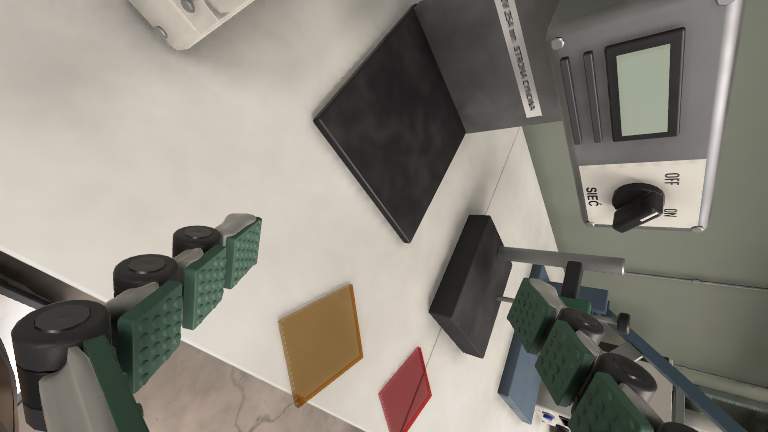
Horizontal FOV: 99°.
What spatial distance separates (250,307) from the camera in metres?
0.279

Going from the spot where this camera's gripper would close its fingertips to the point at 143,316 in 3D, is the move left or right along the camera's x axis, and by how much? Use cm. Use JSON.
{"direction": "left", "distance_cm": 5.8}

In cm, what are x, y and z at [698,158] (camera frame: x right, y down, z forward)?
(21.2, -3.9, 22.3)

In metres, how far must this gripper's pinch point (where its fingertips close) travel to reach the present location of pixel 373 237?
0.245

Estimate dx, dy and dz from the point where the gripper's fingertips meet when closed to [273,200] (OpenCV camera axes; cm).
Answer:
(-10.0, -3.7, 14.4)

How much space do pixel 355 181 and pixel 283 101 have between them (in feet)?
0.368

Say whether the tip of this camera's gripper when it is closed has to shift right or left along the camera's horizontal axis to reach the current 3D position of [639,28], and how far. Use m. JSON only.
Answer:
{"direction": "right", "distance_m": 0.139}

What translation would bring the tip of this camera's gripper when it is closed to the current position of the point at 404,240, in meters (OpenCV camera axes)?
(0.024, 0.008, 0.280)

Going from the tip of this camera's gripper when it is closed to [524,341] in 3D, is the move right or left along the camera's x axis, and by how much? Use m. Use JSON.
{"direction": "right", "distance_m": 0.054}

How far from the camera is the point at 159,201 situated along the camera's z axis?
0.744ft

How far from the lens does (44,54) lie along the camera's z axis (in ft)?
0.601

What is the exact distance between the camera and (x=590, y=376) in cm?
10.4

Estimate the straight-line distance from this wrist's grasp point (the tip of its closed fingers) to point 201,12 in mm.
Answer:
178

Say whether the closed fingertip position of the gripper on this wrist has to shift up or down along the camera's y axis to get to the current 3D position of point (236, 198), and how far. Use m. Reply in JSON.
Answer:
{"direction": "up", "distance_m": 0.038}

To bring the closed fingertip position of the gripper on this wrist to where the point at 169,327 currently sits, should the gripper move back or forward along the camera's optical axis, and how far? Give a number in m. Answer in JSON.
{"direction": "back", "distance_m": 0.060}

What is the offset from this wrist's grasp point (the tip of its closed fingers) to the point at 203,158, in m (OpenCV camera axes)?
(-0.137, -0.067, 0.099)

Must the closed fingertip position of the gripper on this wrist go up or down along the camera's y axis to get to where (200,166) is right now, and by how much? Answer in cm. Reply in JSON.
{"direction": "up", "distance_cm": 6.1}

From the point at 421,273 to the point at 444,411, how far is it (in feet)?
0.814

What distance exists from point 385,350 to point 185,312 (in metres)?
0.352

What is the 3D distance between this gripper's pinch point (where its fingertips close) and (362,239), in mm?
232
